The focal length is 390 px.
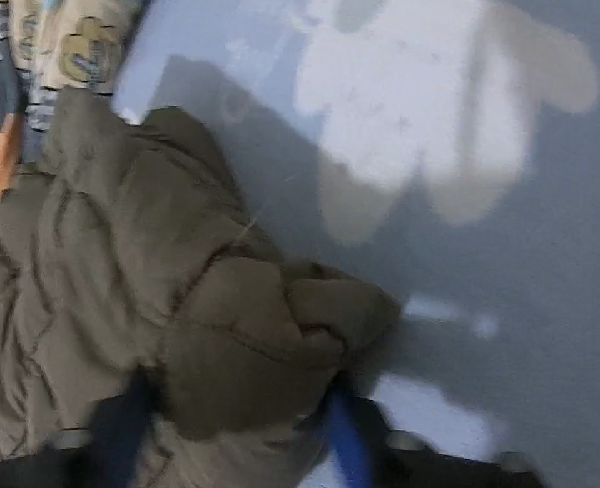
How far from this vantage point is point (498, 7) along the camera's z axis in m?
0.111

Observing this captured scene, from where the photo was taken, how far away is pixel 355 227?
14.5 centimetres

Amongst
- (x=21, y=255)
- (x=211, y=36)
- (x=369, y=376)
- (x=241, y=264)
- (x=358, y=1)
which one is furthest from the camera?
(x=211, y=36)

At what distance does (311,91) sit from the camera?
0.172 metres

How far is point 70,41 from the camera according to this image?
0.347m

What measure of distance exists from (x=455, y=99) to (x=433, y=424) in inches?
4.24

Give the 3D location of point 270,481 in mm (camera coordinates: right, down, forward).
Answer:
(-6, 72, 101)

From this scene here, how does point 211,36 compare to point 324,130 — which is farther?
point 211,36

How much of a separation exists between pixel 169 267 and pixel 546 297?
0.112m

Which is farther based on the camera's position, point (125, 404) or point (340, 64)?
point (340, 64)

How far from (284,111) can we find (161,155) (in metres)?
0.068

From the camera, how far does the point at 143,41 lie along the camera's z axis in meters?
0.377

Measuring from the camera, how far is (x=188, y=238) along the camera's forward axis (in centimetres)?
11.5

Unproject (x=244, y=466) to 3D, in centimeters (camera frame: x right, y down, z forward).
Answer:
(-1.4, 6.3, 9.5)

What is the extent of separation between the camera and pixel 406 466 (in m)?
0.067

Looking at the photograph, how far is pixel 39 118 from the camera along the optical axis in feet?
1.255

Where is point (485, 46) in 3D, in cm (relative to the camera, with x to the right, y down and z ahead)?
(7.0, -7.1, 11.5)

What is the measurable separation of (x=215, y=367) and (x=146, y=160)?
0.296ft

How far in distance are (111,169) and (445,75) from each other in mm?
135

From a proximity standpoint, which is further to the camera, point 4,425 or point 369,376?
point 4,425

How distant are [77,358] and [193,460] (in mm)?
70

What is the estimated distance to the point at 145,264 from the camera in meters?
0.116

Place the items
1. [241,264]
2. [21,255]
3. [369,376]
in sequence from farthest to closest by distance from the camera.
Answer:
[21,255] > [369,376] > [241,264]
